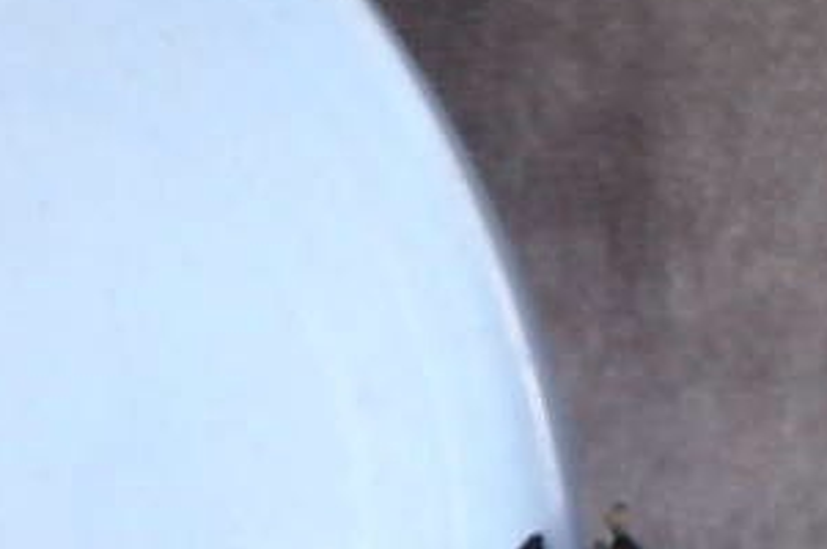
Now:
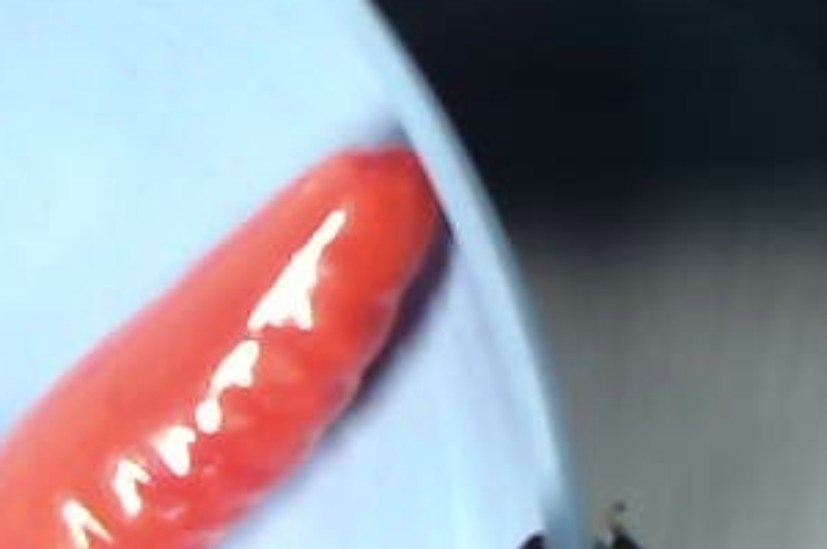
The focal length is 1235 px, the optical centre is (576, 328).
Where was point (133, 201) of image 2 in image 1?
out of view
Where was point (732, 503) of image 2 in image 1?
out of view
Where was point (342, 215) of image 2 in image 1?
out of view
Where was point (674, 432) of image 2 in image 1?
out of view
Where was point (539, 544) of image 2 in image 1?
on the gripper
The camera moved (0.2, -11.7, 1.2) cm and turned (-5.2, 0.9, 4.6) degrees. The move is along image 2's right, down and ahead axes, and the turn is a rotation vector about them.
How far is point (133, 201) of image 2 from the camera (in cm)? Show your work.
Same point in image 1: out of view, so can't triangulate
Depth ≈ 16.8 cm
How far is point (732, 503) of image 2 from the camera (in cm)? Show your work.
Same point in image 1: out of view, so can't triangulate
Depth ≈ 21.6 cm
